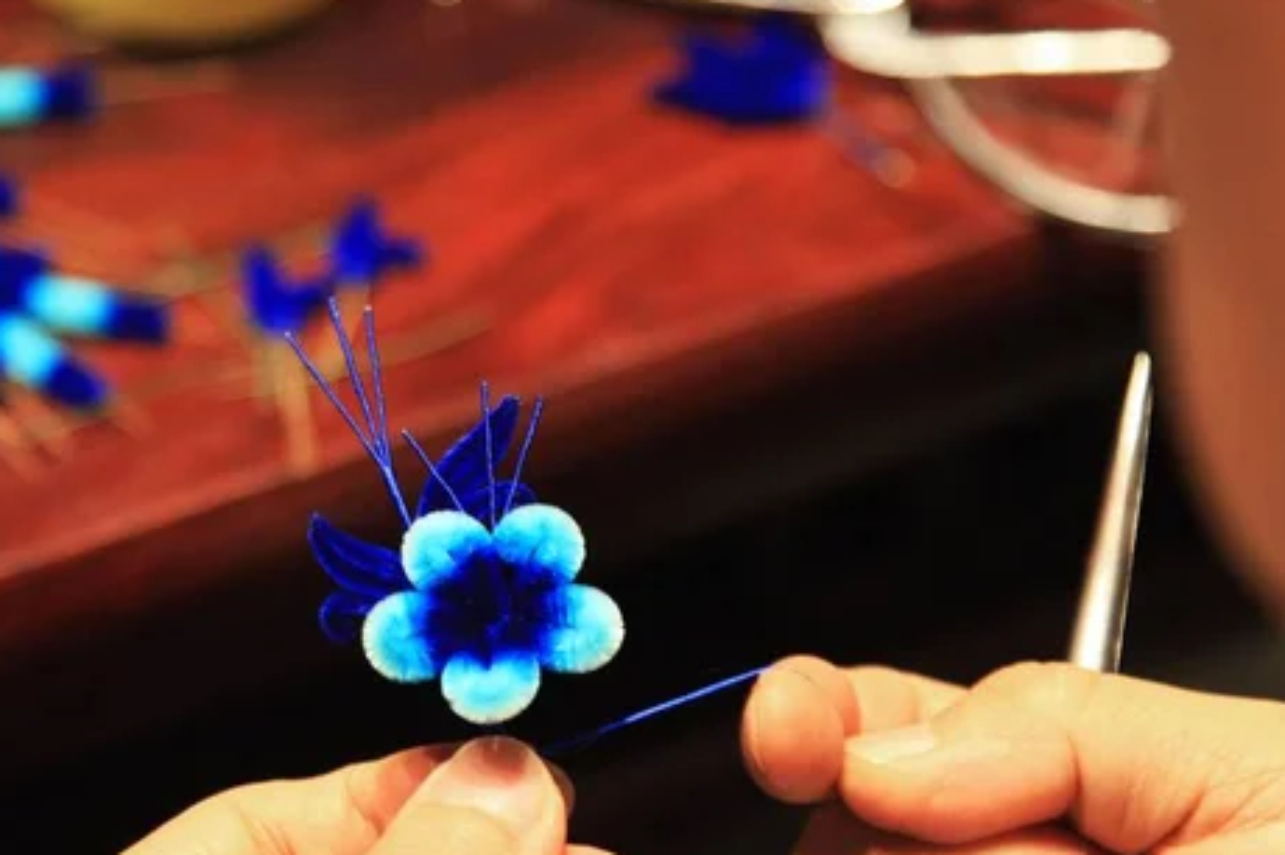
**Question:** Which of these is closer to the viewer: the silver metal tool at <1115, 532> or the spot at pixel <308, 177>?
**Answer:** silver metal tool at <1115, 532>

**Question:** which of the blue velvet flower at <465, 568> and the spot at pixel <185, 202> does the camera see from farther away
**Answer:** spot at pixel <185, 202>

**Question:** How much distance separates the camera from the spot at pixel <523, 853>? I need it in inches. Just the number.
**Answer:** 13.8

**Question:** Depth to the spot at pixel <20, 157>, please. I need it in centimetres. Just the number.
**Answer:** 53.3

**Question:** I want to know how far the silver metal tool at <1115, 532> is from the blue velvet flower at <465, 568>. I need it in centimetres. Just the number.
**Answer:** 9.6

